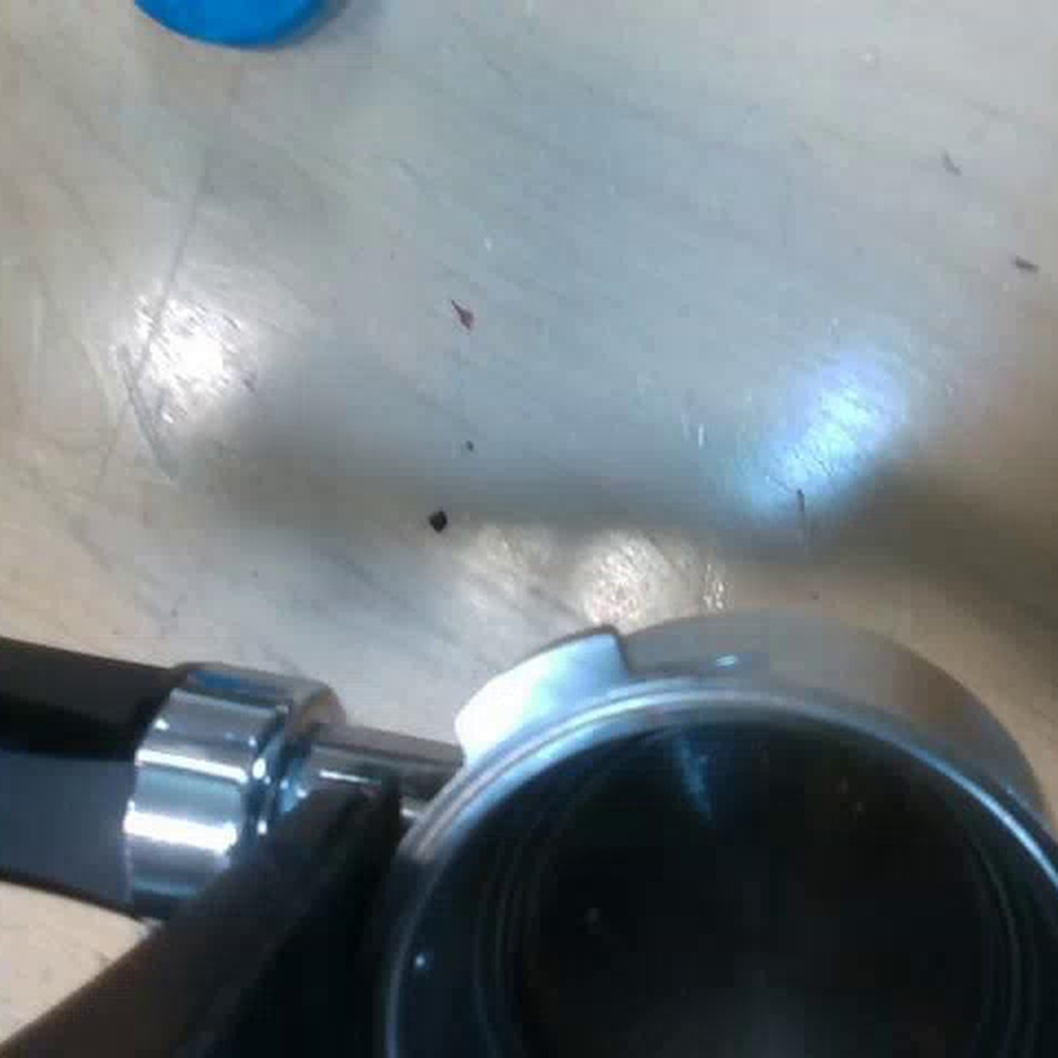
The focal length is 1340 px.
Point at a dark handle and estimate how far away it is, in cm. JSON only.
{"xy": [73, 715], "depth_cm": 12.9}
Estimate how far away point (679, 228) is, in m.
0.238
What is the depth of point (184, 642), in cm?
26.9
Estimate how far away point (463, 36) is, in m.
0.241
